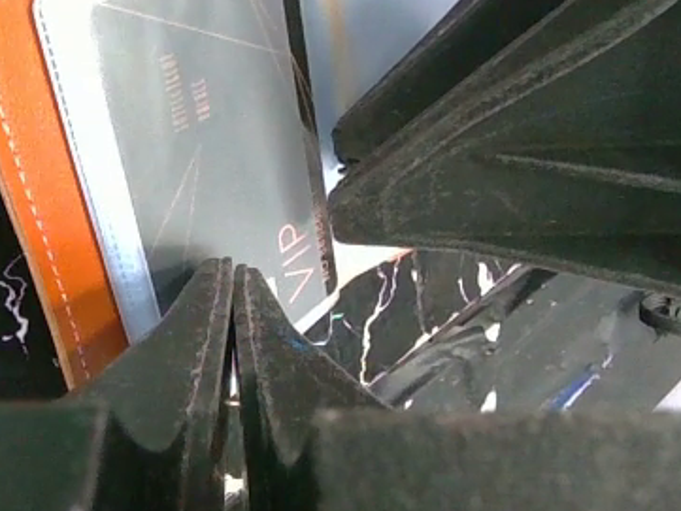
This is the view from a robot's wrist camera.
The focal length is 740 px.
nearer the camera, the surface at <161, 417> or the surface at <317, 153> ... The surface at <161, 417>
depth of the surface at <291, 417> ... 8 centimetres
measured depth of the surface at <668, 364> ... 41 centimetres
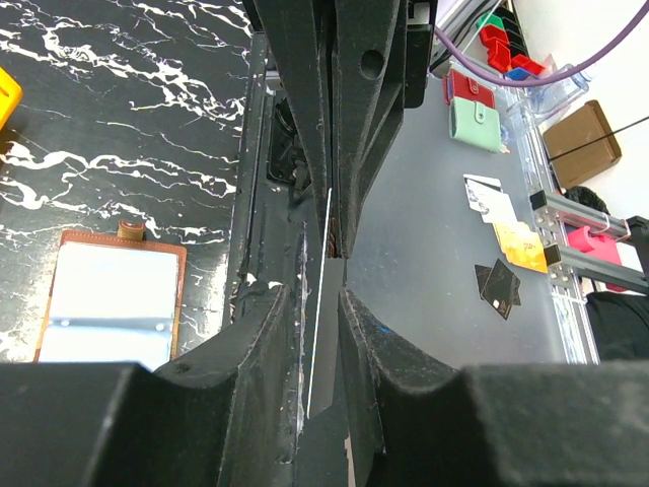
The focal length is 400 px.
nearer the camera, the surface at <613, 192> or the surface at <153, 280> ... The surface at <153, 280>
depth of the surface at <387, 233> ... 52 centimetres
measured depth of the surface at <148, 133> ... 42 centimetres
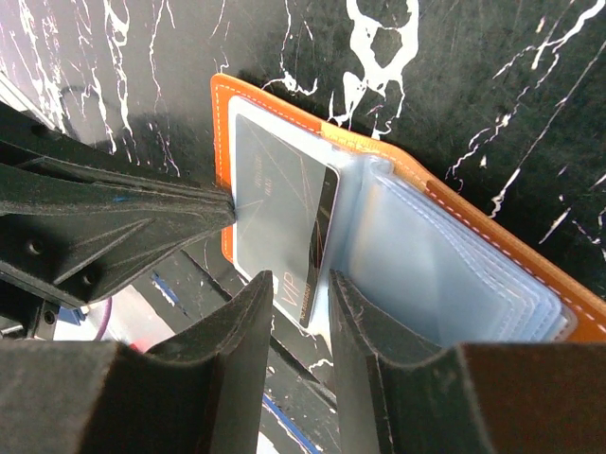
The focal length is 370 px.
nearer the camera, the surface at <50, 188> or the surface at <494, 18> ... The surface at <494, 18>
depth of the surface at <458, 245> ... 10 centimetres
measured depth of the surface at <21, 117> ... 14 centimetres
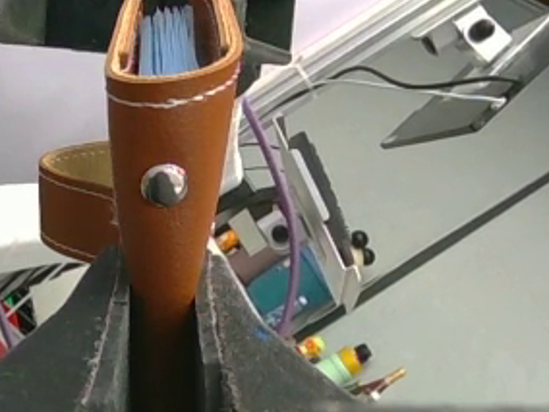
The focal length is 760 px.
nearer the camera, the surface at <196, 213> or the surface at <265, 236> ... The surface at <196, 213>
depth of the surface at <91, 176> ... 18 centimetres
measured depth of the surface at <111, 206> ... 17 centimetres
